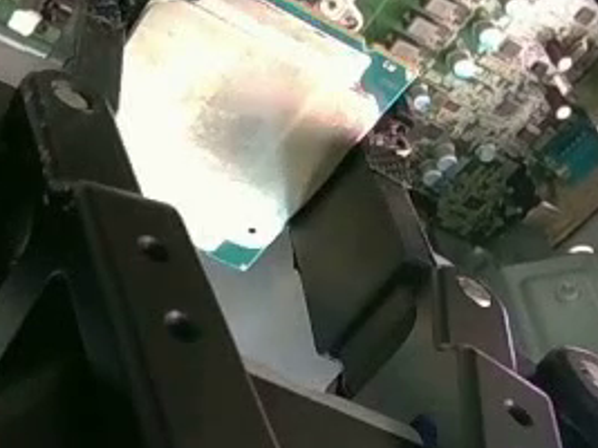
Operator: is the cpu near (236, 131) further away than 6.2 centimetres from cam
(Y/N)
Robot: Y
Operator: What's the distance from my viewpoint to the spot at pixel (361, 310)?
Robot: I'd estimate 13.6 centimetres.
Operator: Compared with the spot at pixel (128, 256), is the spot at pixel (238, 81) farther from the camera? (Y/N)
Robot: Y
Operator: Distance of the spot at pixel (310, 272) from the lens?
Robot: I'd estimate 15.0 centimetres.
